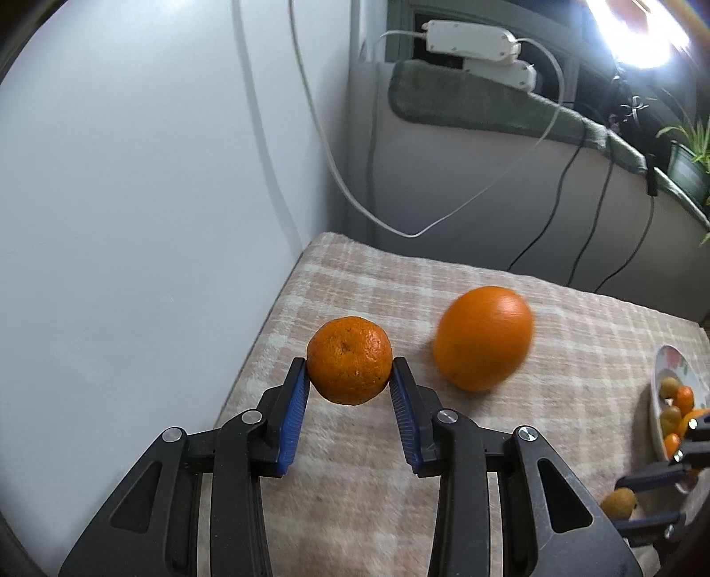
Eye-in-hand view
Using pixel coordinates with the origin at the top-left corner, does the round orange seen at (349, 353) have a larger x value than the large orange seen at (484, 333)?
No

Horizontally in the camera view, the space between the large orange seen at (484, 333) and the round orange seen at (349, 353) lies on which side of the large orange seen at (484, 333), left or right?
Left

